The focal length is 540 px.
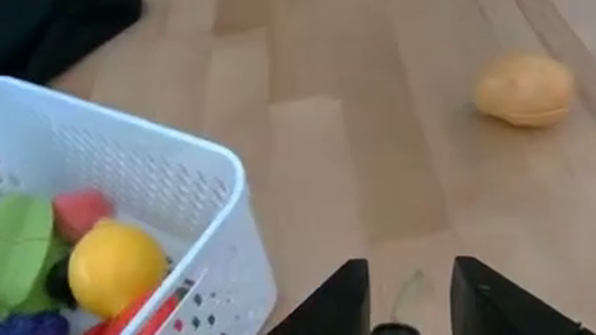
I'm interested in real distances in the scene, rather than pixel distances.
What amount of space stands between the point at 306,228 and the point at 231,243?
3.71 inches

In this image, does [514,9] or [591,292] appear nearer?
[591,292]

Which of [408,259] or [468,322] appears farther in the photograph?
[408,259]

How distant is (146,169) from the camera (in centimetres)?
26.1

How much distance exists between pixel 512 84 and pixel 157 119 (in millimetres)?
237

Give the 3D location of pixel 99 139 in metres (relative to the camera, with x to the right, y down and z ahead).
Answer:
(-0.095, -0.013, 0.269)

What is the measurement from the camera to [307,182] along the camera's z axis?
30.9 cm

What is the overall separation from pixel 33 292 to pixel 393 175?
0.189m

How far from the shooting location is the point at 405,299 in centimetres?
24.1

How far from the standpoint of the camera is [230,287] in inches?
8.09

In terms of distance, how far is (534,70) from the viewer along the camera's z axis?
0.275 metres

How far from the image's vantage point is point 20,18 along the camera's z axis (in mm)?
479

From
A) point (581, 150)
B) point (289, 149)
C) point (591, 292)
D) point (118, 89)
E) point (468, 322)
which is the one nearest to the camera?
point (468, 322)

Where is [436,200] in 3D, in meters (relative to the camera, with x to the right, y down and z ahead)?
(0.074, 0.017, 0.276)

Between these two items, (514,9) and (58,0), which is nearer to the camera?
(514,9)

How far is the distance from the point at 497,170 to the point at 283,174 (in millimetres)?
122

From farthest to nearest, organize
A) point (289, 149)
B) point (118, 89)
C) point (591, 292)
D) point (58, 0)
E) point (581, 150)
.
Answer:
point (58, 0) → point (118, 89) → point (289, 149) → point (581, 150) → point (591, 292)

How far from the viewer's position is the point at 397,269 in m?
0.253

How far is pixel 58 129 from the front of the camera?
0.947 ft

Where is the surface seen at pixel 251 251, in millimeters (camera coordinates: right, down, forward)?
(-17, 33, 210)

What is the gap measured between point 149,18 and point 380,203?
0.311 metres

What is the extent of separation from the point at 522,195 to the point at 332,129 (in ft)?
0.402

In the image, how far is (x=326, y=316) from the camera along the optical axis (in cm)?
7.7
